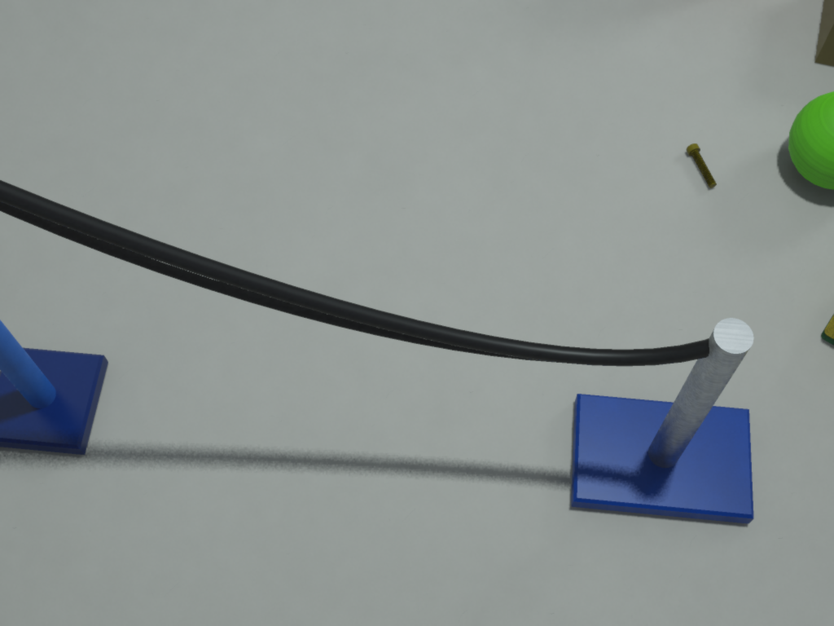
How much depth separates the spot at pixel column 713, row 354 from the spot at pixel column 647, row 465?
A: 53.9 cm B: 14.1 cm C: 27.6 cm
B

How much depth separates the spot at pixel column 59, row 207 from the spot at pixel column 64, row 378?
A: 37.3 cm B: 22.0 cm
B

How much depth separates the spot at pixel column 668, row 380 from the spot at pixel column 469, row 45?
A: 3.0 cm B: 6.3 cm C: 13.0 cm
C

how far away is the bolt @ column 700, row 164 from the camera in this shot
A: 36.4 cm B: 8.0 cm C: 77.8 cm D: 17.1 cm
C

